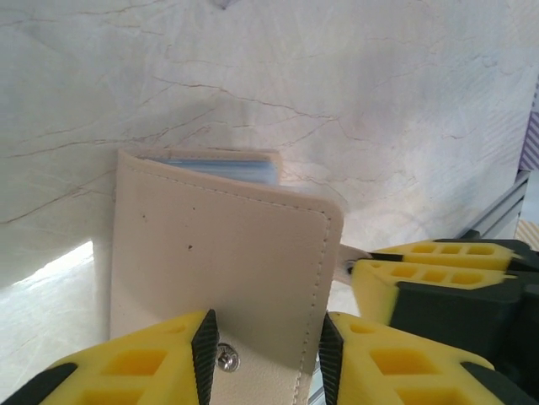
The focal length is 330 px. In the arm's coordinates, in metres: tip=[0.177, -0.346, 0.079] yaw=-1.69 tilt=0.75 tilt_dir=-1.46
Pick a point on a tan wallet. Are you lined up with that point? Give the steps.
Tan wallet: at (248, 251)
Going straight down, the gripper lands at: (267, 328)
Gap right in the picture ≈ -0.003 m
Gap up in the picture ≈ 0.023 m
Picture right, in the arm's axes = (cos(yaw), sin(yaw)) = (cos(-1.69), sin(-1.69)) = (-0.119, -0.993)
Picture up, in the arm's axes = (-sin(yaw), cos(yaw)) = (0.993, -0.119)
Move = gap right × picture right + gap up × picture up = -0.003 × (-0.119, -0.993) + 0.023 × (0.993, -0.119) = (0.023, 0.000) m
Goal = tip + move = (0.177, -0.346) + (0.023, 0.000) = (0.200, -0.346) m
Distance to move = √(0.023² + 0.000²) = 0.023 m
Lined up (within 0.02 m)? 0.023 ≥ 0.02, so no
